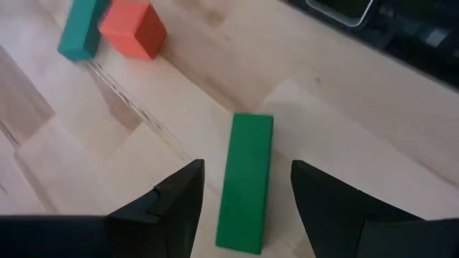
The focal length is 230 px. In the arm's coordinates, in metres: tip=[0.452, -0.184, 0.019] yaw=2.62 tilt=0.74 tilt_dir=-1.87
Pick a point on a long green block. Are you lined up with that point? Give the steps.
Long green block: at (244, 182)
Going straight down, the gripper lands at: (255, 176)
Offset right in the image ≈ -0.007 m
Offset up in the image ≈ -0.003 m
Image right, in the arm's axes = (cos(yaw), sin(yaw)) = (cos(2.62), sin(2.62)) = (-0.867, 0.498)
Image up, in the arm's axes = (-sin(yaw), cos(yaw)) = (-0.498, -0.867)
Move = offset right × image right + offset up × image up = -0.007 × (-0.867, 0.498) + (-0.003) × (-0.498, -0.867) = (0.008, -0.001) m
Target = tip + move = (0.452, -0.184) + (0.008, -0.001) = (0.460, -0.185) m
Length of the move = √(0.008² + (-0.001)²) = 0.008 m
Lined up (within 0.02 m)? 0.008 < 0.02, so yes
